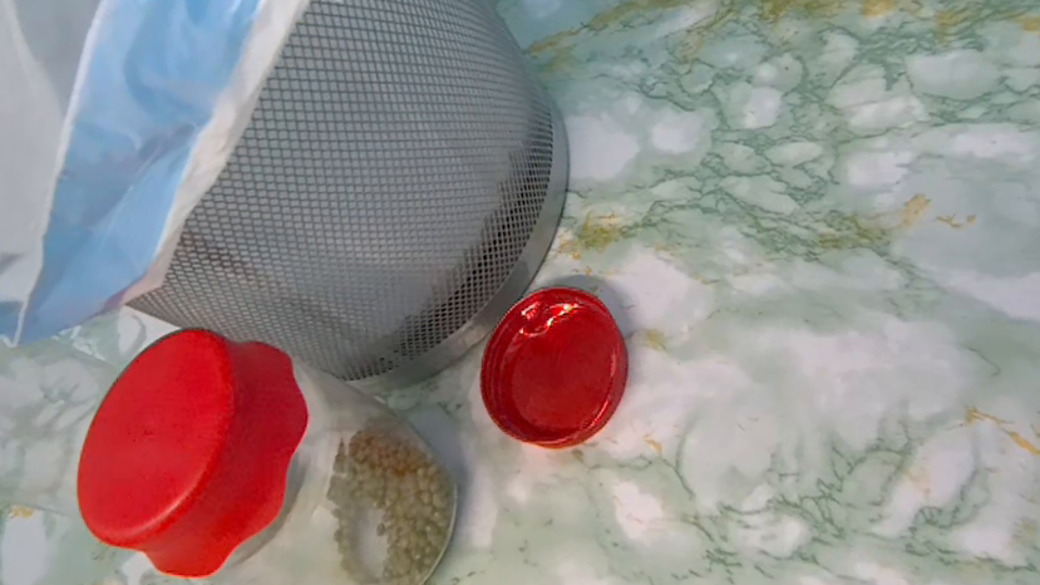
<question>Test: the red lid at pixel (203, 413) width greater than 3.7 centimetres? Yes or no?</question>
<answer>Yes.</answer>
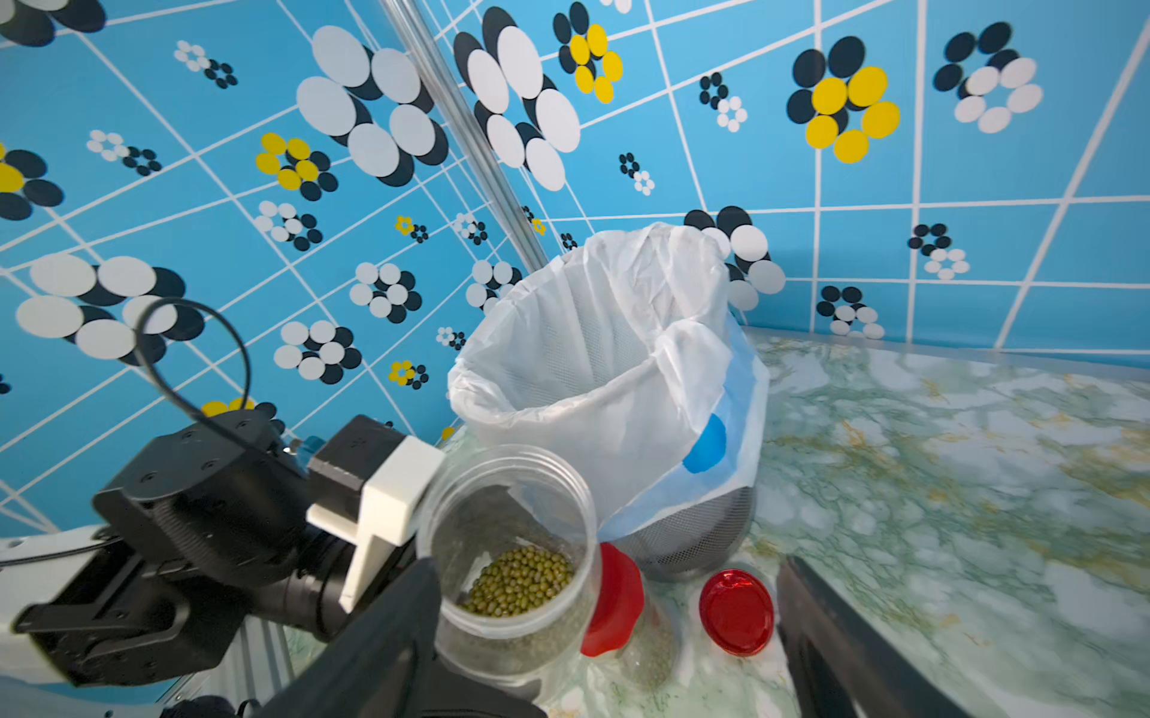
<question>Test: the white bag width greater than 30 centimetres? Yes or no?</question>
<answer>No.</answer>
